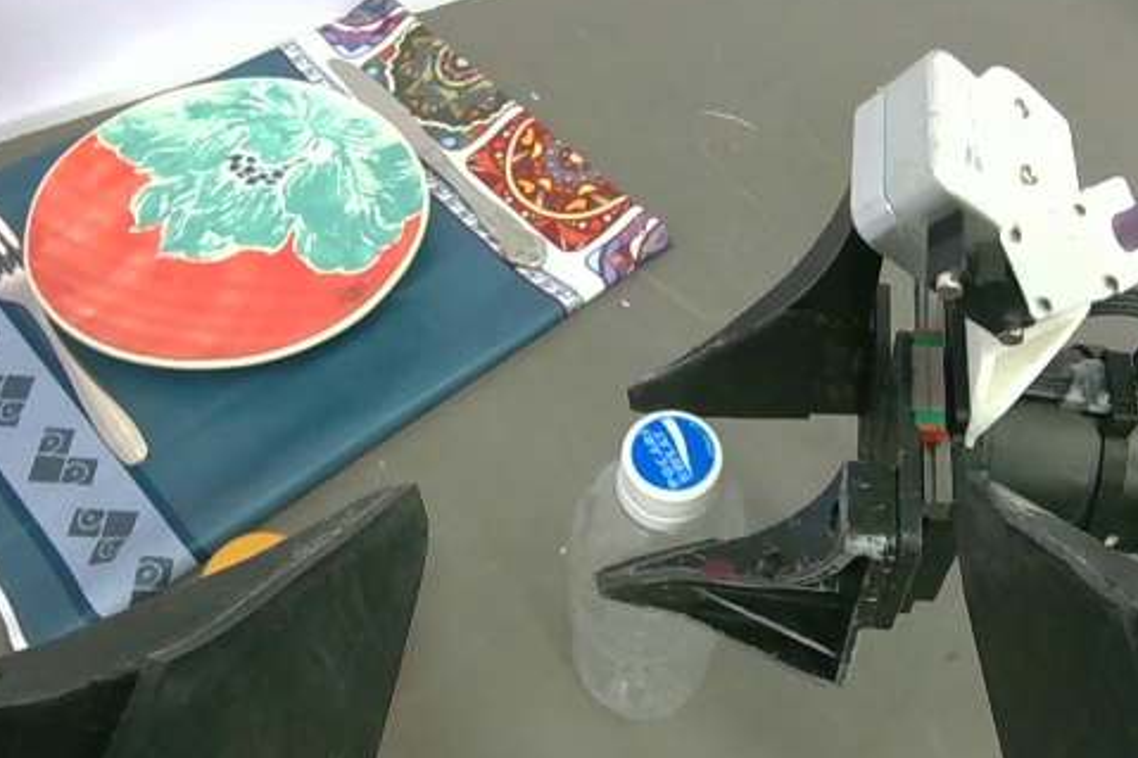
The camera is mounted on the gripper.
For the bottle @ <659, 497> versus the red-and-teal plate @ <231, 219>, closer to the camera is the bottle.
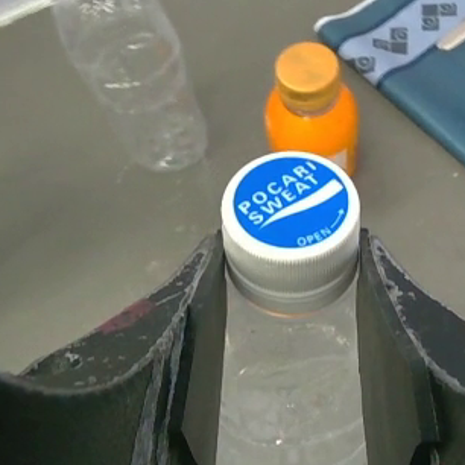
For the cap @ <289, 208> versus the bottle @ <309, 111>, closer to the camera is the cap.
